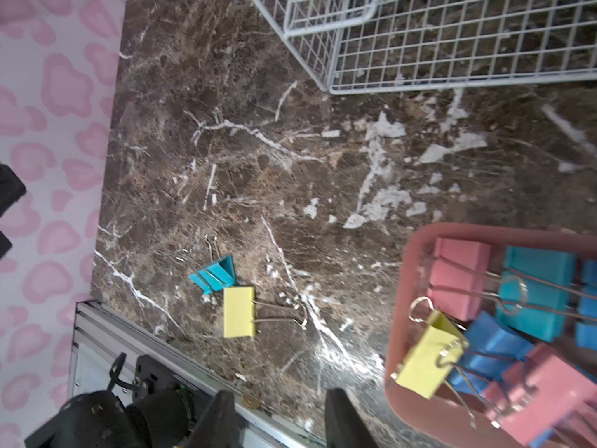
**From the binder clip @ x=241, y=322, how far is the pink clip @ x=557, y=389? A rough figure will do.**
I'd say 24 cm.

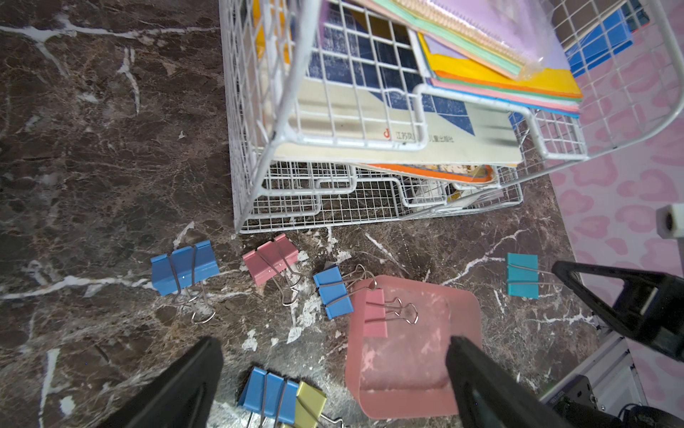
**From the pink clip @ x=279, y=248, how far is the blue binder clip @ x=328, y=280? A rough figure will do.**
I'd say 7 cm.

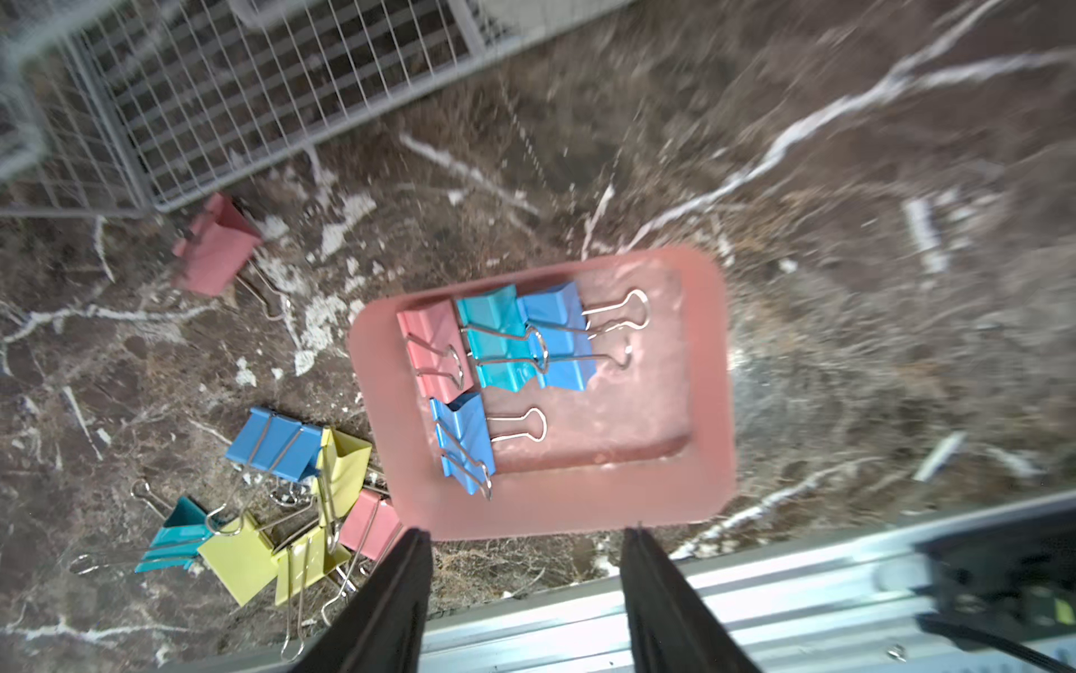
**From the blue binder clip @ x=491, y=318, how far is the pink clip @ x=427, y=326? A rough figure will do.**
I'd say 4 cm.

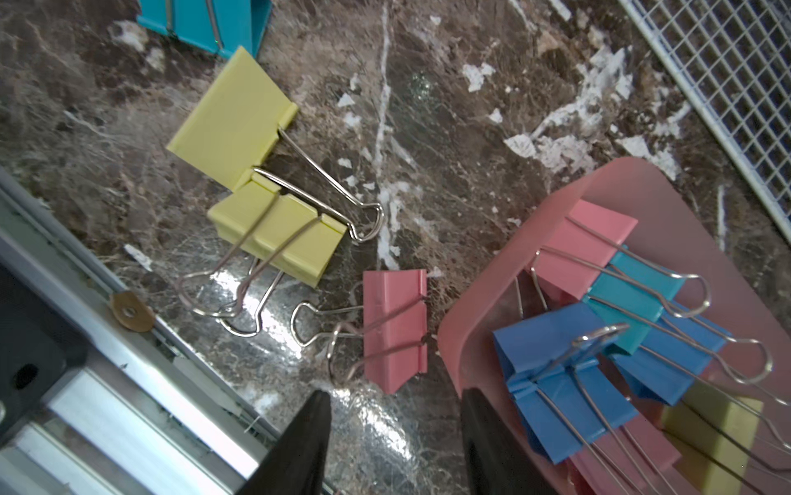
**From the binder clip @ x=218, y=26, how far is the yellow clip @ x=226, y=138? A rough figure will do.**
I'd say 5 cm.

